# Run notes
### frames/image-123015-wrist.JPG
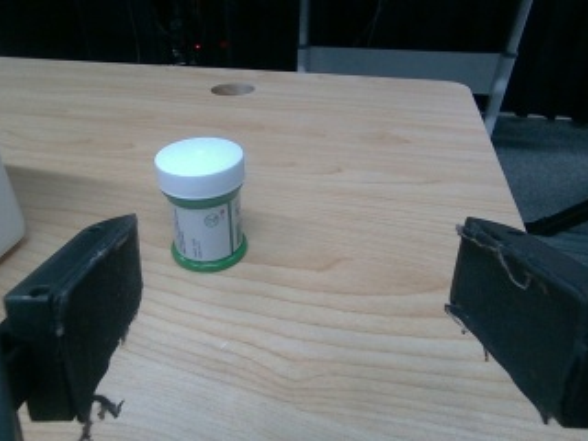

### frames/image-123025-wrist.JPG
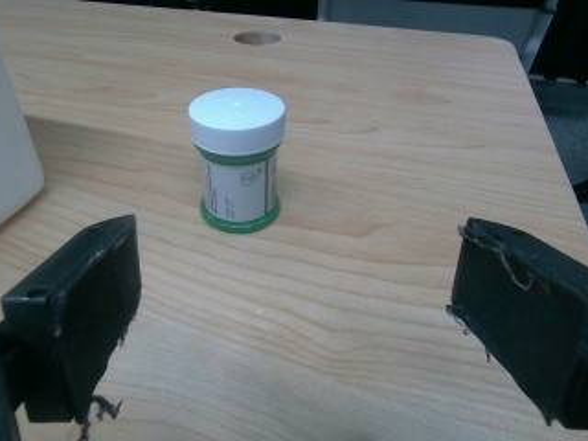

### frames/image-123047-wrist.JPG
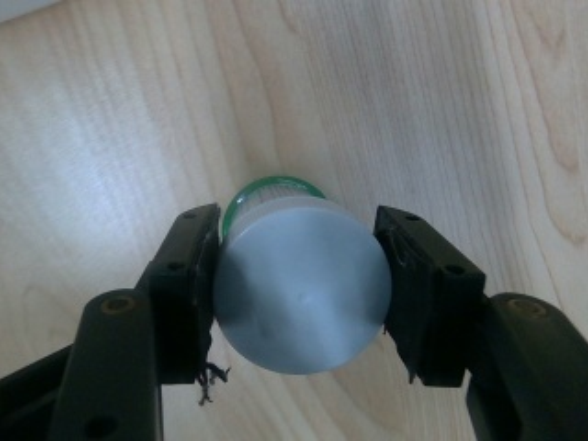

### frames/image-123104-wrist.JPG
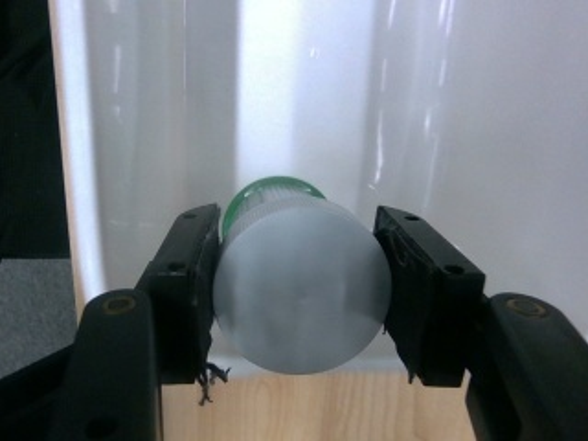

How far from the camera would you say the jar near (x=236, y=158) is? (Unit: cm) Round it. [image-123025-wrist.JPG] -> That's 16 centimeters.
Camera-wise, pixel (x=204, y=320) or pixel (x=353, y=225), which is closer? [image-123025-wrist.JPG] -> Pixel (x=204, y=320) sits closer.
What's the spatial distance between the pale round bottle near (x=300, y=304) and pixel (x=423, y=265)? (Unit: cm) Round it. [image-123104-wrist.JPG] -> Estimated: 3 centimeters.
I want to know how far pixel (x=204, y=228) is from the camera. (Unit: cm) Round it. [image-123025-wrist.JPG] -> 19 centimeters from the camera.
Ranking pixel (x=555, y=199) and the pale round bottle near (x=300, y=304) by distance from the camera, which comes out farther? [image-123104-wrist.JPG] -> Pixel (x=555, y=199) is further away.
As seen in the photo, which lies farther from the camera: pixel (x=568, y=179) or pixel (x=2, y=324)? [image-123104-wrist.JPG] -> Pixel (x=2, y=324) is further.
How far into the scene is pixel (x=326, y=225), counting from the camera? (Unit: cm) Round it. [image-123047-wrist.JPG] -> Roughly 8 centimeters from the viewpoint.
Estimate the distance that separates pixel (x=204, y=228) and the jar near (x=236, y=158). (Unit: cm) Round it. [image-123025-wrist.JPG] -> Around 4 centimeters, point to point.
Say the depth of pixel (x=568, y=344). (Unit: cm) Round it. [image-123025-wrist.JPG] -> Looks like 7 centimeters.
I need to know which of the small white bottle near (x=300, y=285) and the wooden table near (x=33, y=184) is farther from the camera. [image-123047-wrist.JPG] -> The wooden table.
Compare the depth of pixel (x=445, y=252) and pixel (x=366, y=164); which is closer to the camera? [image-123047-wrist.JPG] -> Pixel (x=445, y=252).
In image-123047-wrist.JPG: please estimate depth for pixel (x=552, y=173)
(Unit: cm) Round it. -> Maybe 17 centimeters.
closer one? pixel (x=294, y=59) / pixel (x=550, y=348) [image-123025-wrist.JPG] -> It's pixel (x=550, y=348).
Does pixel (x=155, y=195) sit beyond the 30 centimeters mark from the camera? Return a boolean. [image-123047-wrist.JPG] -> false
